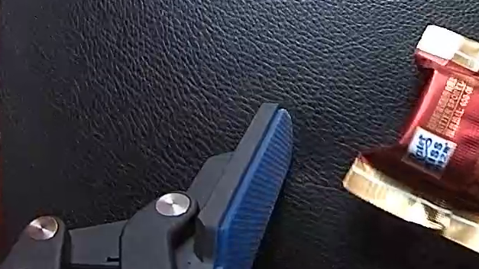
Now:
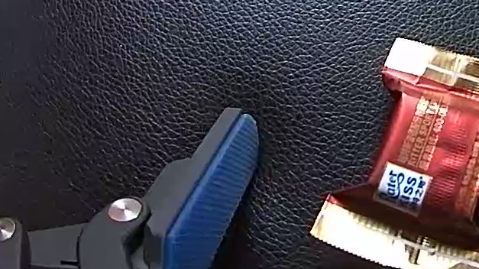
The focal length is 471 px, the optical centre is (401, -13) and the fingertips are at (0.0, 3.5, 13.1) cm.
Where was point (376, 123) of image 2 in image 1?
[401, 99]
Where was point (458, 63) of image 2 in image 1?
out of view
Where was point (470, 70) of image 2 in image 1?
out of view
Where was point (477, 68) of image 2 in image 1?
out of view
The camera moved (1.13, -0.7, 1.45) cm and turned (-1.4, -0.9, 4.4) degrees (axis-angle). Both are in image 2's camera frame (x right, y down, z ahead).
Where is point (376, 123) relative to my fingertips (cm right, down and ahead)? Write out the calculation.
In image 1: (401, 99)
Lens distortion: small
Corrected for the turn = (401, 99) rotated by (1.4, 0.9, -4.4) degrees = (416, 86)
Disparity in x = 416 - 376 = 40 px
Pixels from centre = 416 - 401 = 15 px
Depth = (focal length * move right - pixels from centre * move ahead) / disparity = (471 * 1.13 - 15 * 1.45) / 40 = (532.23 - 21.75) / 40 = 510.48 / 40 = 12.8 cm
Right of the camera = (x - centre x) * depth / focal length = (376 - 401) * 12.8 / 471 = -0.7 cm
Down from the camera = (y - centre y) * depth / focal length = (123 - (-13)) * 12.8 / 471 = 3.7 cm
Offset = (right, down, depth) - fingertips = (-0.7, 3.7, 12.8) - (0.0, 3.5, 13.1) = (-0.7, 0.2, -0.3) cm
Between the fingers? yes
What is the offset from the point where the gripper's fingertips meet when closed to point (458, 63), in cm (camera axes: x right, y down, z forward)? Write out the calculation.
In image 1: out of view, so can't triangulate
Depth by eye ~ 11.9 cm
Right of the camera = (x - centre x) * depth / focal length = (458 - 401) * 11.9 / 471 = 1.4 cm
Down from the camera = (y - centre y) * depth / focal length = (63 - (-13)) * 11.9 / 471 = 1.9 cm
Offset = (right, down, depth) - fingertips = (1.4, 1.9, 11.9) - (0.0, 3.5, 13.1) = (1.4, -1.6, -1.2) cm
Between the fingers? maybe
